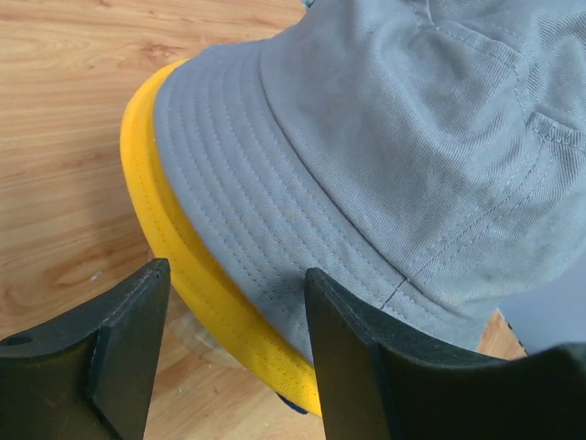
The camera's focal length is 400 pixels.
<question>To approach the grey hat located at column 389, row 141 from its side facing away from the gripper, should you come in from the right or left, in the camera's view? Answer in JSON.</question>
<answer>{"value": "right"}</answer>
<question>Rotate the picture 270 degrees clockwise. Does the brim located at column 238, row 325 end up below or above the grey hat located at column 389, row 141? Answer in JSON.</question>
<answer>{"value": "below"}</answer>
